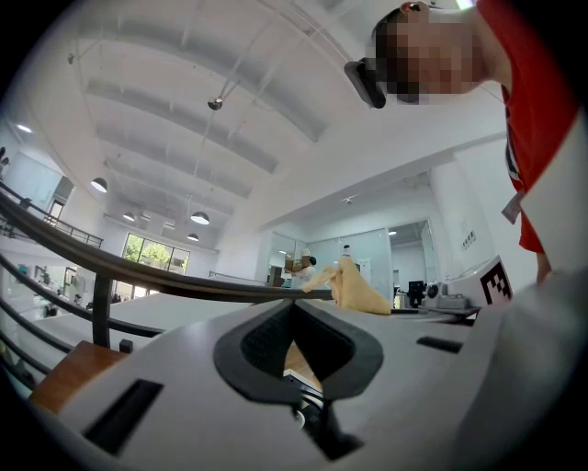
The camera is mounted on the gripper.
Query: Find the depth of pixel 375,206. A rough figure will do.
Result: around 10 feet
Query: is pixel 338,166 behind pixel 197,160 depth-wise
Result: no
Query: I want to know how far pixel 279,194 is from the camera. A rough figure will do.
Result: around 10 feet
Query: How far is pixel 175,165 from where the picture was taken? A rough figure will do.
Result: around 10 feet
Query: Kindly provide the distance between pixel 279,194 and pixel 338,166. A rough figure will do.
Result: around 5 feet
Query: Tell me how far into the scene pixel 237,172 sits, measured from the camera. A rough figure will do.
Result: around 12 feet
